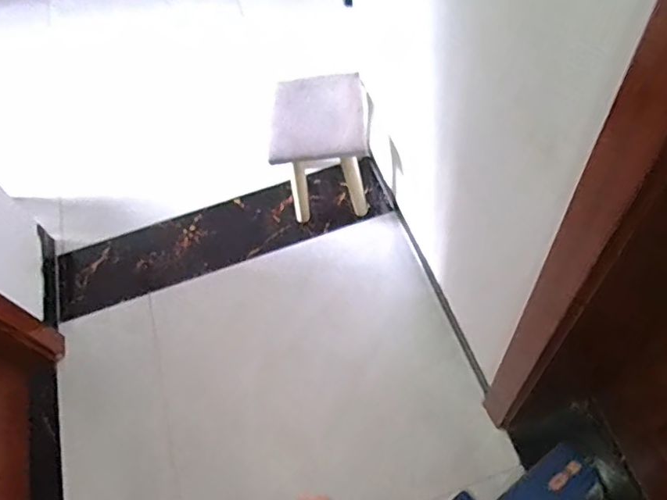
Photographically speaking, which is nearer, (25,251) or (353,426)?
(353,426)

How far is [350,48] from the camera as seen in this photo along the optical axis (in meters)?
2.481

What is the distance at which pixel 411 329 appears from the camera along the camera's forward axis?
4.721 feet

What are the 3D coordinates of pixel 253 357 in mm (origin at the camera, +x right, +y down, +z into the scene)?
(-229, 310, 1574)

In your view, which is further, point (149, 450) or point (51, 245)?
point (51, 245)

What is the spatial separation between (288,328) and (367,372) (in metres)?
0.277

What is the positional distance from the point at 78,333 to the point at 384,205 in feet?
3.242

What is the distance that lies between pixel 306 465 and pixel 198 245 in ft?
2.365

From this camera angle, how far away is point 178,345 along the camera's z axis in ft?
5.258

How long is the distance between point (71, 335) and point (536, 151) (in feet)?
4.396

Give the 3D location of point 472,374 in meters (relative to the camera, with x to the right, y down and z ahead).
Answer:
(0.355, 0.317, 1.360)

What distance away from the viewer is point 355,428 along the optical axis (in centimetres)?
138.7

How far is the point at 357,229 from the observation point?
164.0 centimetres

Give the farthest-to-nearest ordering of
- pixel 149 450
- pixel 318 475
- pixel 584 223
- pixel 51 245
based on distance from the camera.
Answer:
pixel 51 245 > pixel 149 450 > pixel 318 475 > pixel 584 223

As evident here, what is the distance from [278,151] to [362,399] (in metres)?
0.680

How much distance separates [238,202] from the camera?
5.664 ft

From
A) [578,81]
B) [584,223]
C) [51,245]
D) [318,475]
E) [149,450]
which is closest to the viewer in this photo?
[584,223]

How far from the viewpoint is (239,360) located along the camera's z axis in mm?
1579

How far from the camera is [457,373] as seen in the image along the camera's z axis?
1369 mm

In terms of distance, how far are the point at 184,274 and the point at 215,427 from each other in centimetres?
45.6

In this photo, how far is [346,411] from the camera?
1.422 meters

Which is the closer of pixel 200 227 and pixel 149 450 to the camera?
pixel 149 450

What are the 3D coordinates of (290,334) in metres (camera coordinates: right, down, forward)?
(-0.123, 0.246, 1.577)
